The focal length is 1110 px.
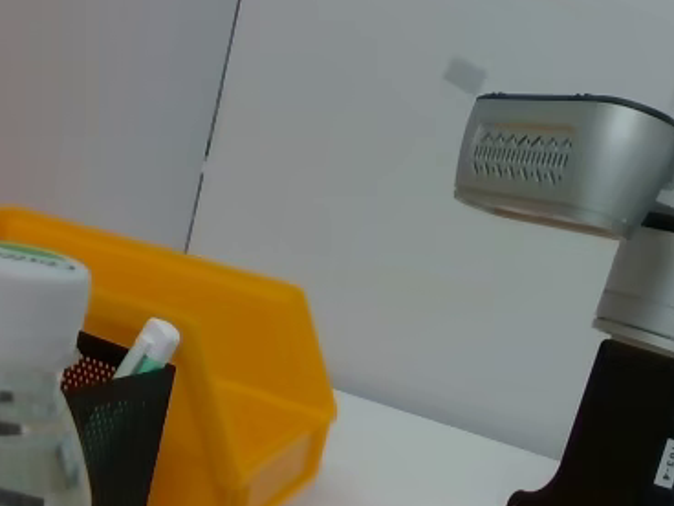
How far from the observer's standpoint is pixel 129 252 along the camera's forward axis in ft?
2.028

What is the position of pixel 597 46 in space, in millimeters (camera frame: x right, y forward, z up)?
(195, 830, 155)

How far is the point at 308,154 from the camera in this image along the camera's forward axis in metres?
0.905

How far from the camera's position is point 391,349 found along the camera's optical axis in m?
0.898

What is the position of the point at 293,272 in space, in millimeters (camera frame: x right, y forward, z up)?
(-35, 917, -16)

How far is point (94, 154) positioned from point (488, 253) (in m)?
0.309

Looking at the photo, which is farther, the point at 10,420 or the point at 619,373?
the point at 619,373

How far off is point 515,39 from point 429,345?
0.817ft

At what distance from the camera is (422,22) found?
86.8cm

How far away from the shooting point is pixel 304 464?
57.5 cm

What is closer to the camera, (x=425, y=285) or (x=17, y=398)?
(x=17, y=398)

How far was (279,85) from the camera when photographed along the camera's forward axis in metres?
0.906

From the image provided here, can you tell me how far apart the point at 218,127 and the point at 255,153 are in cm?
3.8

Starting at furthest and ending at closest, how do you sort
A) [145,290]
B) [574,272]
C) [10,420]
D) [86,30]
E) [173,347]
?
[574,272]
[86,30]
[145,290]
[173,347]
[10,420]

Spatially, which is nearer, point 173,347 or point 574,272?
point 173,347

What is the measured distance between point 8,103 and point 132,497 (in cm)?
31.8

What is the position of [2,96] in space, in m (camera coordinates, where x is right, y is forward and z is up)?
(-0.195, 0.658, 0.092)

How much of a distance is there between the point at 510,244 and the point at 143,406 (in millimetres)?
492

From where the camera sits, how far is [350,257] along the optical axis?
90.2 cm

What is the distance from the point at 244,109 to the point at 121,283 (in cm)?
33.0

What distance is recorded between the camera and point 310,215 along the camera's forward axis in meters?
0.909

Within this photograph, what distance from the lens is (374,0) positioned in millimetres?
877

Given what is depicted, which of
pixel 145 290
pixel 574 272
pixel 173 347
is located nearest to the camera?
pixel 173 347
